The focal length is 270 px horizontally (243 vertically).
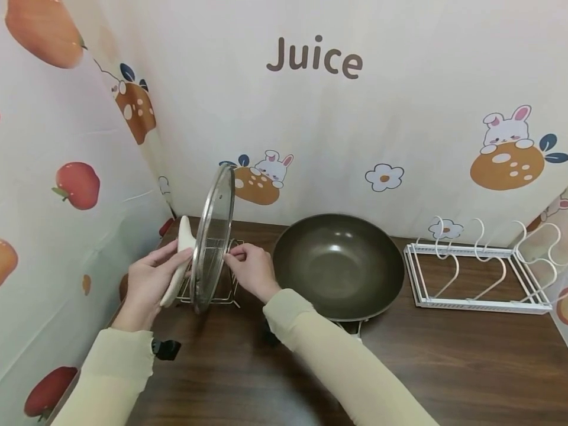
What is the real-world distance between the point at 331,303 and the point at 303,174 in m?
0.322

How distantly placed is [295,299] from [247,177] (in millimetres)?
359

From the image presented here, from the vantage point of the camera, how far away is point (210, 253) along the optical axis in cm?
64.1

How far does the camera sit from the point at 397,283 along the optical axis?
1.876 ft

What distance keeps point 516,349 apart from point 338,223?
496 millimetres

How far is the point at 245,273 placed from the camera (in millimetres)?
480

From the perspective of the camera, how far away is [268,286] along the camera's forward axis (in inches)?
18.50

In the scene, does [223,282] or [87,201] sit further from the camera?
[223,282]

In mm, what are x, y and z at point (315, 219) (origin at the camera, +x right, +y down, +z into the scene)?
(79, 20, 679)

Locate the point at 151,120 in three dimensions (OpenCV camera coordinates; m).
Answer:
(-0.292, -0.228, 0.657)

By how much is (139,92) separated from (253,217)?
39.0 cm

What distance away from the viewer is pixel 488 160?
1.754 ft

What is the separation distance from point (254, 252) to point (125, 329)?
21.5 cm

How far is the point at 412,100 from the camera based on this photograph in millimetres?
458

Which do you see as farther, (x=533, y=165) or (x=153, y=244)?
(x=153, y=244)

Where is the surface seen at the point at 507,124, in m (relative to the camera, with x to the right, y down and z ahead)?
(0.426, -0.188, 0.475)

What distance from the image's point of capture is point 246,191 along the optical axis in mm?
703

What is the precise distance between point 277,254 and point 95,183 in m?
0.398

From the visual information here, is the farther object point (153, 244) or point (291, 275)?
point (153, 244)

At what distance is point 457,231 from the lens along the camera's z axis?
2.304ft

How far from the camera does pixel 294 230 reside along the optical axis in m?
0.682
